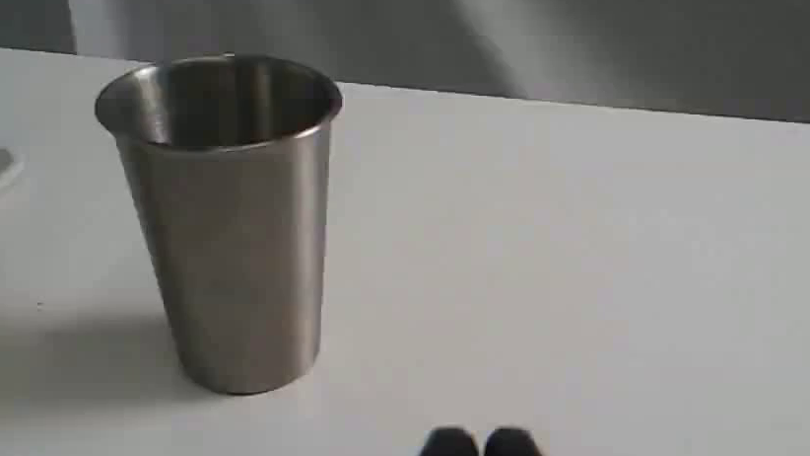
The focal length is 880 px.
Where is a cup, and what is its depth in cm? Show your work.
Location: (215, 121)
Endpoints: (202, 58), (309, 369)
Size in pixels = √((309 - 202)² + (369 - 58)²) = 329 px
True size ≈ 13.8 cm
Distance = focal length × true size / size in pixels = 880 × 13.8 / 329 = 36.9 cm
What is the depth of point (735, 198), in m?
0.574
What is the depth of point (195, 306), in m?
0.348
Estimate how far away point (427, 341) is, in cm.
42.1
